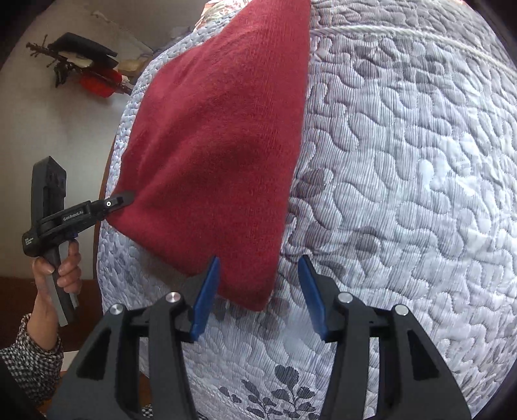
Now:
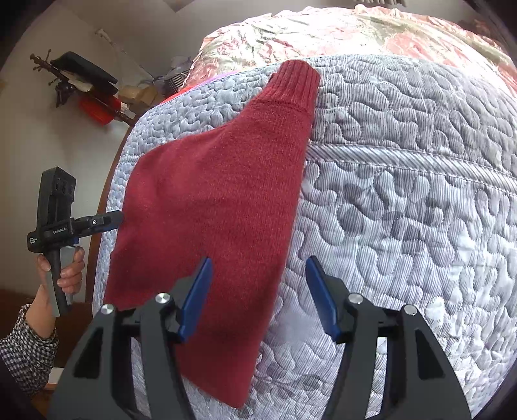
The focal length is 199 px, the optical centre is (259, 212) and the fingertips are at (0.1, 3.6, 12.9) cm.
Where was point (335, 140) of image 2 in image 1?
[341, 22]
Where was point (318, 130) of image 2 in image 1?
[325, 19]
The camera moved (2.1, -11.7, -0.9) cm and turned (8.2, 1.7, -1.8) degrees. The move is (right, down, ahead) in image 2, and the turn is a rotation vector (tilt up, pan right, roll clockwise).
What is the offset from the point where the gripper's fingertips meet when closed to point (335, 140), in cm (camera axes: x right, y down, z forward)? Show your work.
Same point in image 1: (341, 22)
Lens distortion: too large to triangulate
Depth ≈ 16.3 cm
Right of the camera ≈ 7.0 cm
Down from the camera ≈ -6.5 cm
From the fingertips = (right, down, depth) − fingertips = (7.0, -6.5, 16.3) − (0.1, 3.6, 12.9) = (6.9, -10.1, 3.4) cm
Between the fingers? no
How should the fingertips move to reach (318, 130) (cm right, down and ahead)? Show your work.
Same point in image 1: (325, 19)
Lens distortion: too large to triangulate
Depth ≈ 17.3 cm
Right of the camera ≈ 5.6 cm
Down from the camera ≈ -7.8 cm
From the fingertips = (right, down, depth) − fingertips = (5.6, -7.8, 17.3) − (0.1, 3.6, 12.9) = (5.5, -11.4, 4.4) cm
Between the fingers? no
